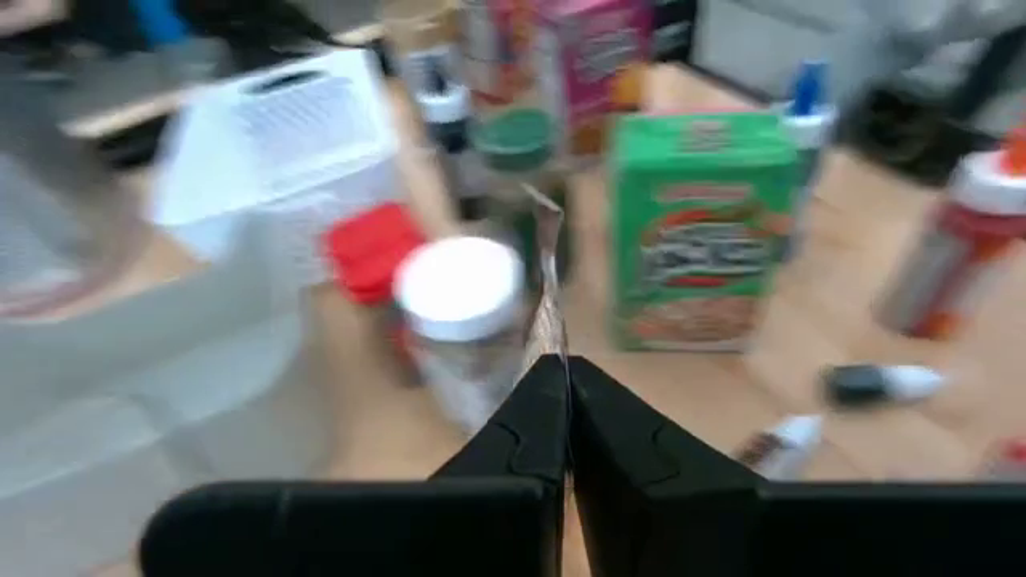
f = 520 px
Q: What gripper opening do I need for the green box? Roughly is fine.
A: 7 cm.
Q: Ranking the white-lidded jar near (462, 305) and the red-lidded jar near (372, 247) by distance from the camera, which comes out farther?
A: The red-lidded jar.
Q: From the camera, how far is the green box? Roughly is fine.
A: 23 cm.
Q: What is the true 3D distance from the red-lidded jar near (372, 247) to the white-lidded jar near (462, 305)? Roughly is fine.
A: 9 cm.
